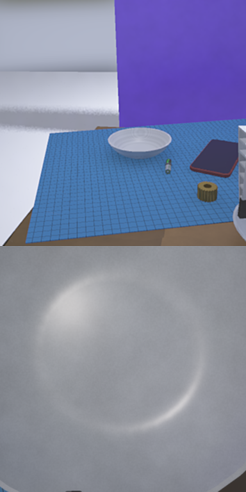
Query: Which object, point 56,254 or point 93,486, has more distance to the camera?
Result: Point 93,486.
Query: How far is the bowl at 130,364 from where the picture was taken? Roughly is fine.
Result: Around 15 cm.
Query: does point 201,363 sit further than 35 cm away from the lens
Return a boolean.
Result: False
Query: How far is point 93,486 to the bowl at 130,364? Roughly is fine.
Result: Around 6 cm.
